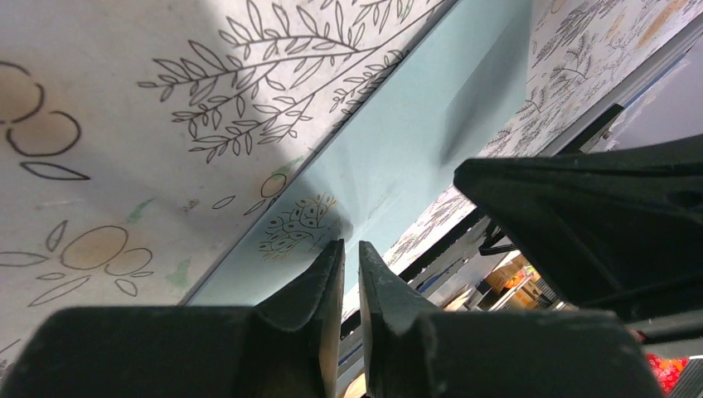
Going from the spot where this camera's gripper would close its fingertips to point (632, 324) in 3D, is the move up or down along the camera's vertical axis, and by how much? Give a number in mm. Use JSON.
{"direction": "down", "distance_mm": 28}

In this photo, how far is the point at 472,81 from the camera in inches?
5.27

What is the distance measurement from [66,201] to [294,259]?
3.17 inches

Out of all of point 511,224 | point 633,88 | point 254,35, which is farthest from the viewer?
point 633,88

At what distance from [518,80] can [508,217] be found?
0.208 feet

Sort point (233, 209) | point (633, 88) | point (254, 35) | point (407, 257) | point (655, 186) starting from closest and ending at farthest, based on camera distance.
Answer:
point (254, 35) < point (233, 209) < point (655, 186) < point (407, 257) < point (633, 88)

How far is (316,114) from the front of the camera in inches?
3.59

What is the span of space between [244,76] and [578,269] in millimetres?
155

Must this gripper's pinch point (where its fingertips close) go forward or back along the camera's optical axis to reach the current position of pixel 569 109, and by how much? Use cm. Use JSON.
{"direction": "forward", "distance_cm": 11.8}

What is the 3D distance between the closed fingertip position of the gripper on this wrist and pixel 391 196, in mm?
30

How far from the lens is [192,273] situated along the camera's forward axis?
10.2 centimetres

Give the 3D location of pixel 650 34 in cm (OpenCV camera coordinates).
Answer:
(23.2, -13.2, 27.6)

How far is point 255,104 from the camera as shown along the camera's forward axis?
0.08 m

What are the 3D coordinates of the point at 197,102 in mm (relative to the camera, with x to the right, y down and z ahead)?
(-30, -19, 68)

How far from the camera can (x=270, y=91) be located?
0.08m

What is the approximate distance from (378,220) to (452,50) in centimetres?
8.0

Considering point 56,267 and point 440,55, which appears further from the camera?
point 440,55

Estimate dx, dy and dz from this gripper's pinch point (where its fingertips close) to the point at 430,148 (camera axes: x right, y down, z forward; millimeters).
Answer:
(35, -41, 0)

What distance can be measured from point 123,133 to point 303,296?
51 millimetres

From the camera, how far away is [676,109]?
0.54 metres

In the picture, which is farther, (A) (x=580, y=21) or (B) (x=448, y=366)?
(A) (x=580, y=21)

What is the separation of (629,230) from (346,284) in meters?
0.13

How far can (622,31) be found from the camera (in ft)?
0.72

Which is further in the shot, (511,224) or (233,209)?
(511,224)

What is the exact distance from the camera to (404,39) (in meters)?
0.09

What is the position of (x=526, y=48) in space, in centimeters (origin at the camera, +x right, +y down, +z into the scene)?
(7.2, -6.4, 14.6)

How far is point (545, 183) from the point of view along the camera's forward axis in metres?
0.14
